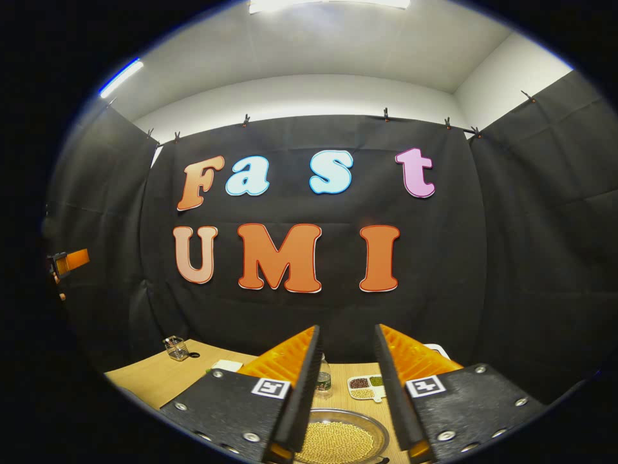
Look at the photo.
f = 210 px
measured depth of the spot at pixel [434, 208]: 72.1 cm
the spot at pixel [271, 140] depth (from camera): 85.0 cm
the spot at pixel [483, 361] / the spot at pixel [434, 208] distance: 84.1 cm
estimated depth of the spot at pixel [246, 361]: 63.7 cm
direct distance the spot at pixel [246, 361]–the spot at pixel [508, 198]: 133.8 cm
